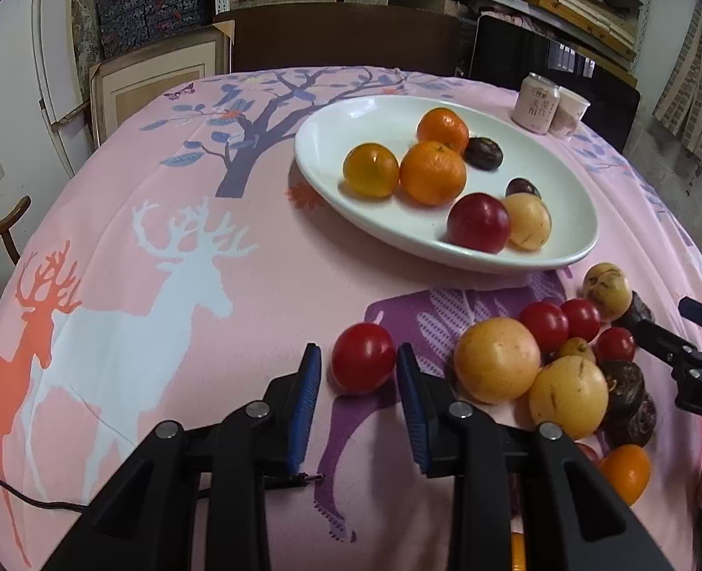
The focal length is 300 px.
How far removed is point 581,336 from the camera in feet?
0.443

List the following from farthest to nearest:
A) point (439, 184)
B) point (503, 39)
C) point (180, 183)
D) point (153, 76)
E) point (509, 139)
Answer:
point (503, 39), point (153, 76), point (509, 139), point (180, 183), point (439, 184)

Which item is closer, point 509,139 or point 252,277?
point 252,277

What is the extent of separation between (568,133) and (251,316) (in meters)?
0.539

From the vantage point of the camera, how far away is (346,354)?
11.8cm

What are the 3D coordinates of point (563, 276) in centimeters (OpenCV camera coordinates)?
(15.5, -0.6, 18.1)

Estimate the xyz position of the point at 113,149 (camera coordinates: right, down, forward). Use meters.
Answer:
(-0.288, -0.161, 0.254)

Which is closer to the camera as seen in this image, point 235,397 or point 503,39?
point 235,397

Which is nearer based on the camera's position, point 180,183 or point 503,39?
point 180,183

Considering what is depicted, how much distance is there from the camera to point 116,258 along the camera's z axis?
0.160 metres

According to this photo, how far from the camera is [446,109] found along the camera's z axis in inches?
8.90

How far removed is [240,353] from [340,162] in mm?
165

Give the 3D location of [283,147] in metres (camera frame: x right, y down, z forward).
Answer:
(-0.063, -0.128, 0.255)

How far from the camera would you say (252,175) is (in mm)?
227

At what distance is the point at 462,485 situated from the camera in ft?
0.171

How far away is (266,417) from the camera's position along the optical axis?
0.075 meters

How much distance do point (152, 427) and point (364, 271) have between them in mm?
143

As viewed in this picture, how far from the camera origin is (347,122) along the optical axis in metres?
0.255

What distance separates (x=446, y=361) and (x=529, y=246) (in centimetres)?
9.6

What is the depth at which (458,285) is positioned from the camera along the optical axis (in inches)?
6.85

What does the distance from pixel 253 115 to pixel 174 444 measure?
0.346 metres

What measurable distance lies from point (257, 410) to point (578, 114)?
0.560 metres

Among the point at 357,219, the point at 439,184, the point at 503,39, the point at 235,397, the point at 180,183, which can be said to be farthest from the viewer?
the point at 503,39
